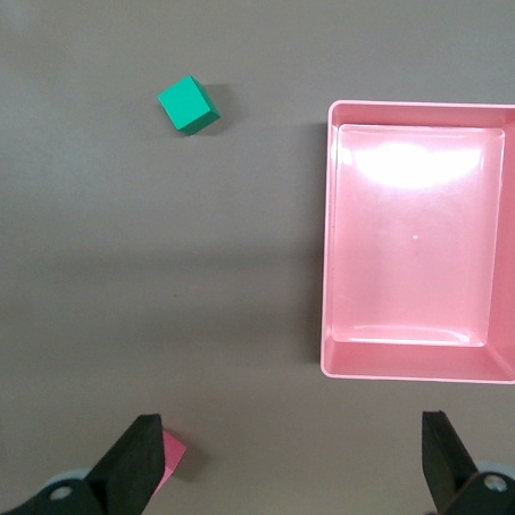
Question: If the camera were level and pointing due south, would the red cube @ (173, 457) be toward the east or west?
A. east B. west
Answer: A

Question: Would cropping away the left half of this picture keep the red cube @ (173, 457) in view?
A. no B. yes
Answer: A

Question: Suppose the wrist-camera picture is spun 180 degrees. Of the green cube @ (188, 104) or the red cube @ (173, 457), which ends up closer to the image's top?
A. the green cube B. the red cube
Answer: B

